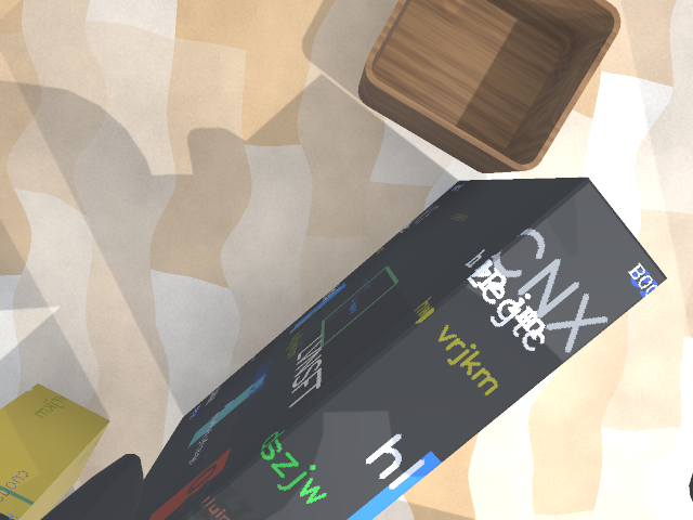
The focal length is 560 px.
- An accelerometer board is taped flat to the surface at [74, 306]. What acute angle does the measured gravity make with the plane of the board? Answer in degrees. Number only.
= 90
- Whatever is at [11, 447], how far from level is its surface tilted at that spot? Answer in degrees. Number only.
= 90
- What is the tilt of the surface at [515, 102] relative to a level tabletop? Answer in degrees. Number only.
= 0
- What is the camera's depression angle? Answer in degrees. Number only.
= 82
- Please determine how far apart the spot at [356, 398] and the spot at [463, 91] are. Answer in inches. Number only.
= 5.9
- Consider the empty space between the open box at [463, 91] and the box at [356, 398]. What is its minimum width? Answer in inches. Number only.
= 0.3
